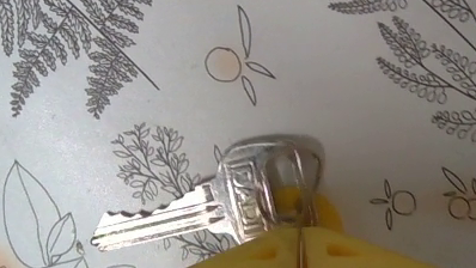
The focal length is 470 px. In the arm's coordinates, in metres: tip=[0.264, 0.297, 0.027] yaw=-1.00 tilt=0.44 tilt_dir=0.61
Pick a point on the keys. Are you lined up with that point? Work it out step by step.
Keys: at (190, 214)
Going straight down, the gripper lands at: (301, 228)
Offset right in the picture ~ -0.025 m
Offset up in the picture ~ 0.003 m
Picture right, in the arm's axes = (cos(yaw), sin(yaw)) = (cos(-1.00), sin(-1.00)) = (0.540, -0.841)
Picture up, in the arm's axes = (-sin(yaw), cos(yaw)) = (0.841, 0.540)
Move = offset right * picture right + offset up * picture up = -0.025 * (0.540, -0.841) + 0.003 * (0.841, 0.540) = (-0.011, 0.023) m
Target = tip + move = (0.264, 0.297) + (-0.011, 0.023) = (0.253, 0.320) m
Length of the move = sqrt((-0.011)**2 + 0.023**2) = 0.025 m
Lined up (within 0.02 m)? 0.025 >= 0.02, so no
